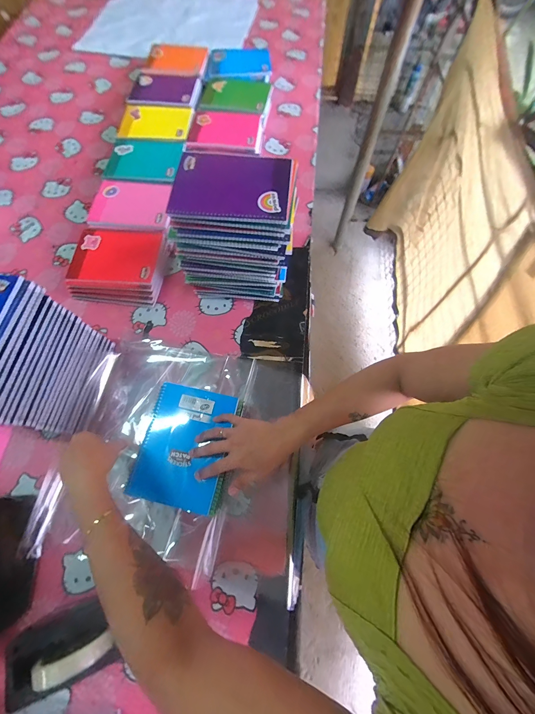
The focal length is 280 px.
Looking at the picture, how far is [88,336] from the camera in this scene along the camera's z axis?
549 millimetres

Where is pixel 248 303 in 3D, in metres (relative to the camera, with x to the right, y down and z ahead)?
(-0.044, -0.127, 0.673)

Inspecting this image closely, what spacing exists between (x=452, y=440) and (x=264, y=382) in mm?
391

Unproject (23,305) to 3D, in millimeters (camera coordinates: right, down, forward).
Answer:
(-358, -75, 414)

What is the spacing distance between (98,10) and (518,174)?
1891mm

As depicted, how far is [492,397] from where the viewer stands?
0.24 m

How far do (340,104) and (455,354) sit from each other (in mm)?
1966

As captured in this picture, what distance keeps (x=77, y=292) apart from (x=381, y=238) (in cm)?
174.3

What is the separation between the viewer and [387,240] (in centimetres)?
180.1

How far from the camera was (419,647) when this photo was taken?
0.586 feet

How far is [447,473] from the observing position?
0.23m

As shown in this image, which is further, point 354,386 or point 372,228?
point 372,228

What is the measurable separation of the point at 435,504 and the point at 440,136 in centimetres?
167.6

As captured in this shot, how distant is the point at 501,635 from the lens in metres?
0.15

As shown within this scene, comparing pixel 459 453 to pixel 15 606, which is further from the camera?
pixel 15 606

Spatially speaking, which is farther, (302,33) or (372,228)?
(372,228)

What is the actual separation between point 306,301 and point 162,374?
36.6cm

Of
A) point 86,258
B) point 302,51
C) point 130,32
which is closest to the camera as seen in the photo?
point 86,258

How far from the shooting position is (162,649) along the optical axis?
0.862 feet

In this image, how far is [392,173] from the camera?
6.410 feet

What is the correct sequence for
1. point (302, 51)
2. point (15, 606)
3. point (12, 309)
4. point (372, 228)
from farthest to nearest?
1. point (372, 228)
2. point (302, 51)
3. point (15, 606)
4. point (12, 309)

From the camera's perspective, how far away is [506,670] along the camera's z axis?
0.463ft

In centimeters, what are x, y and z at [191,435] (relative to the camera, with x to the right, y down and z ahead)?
(-13.6, 14.0, 50.6)
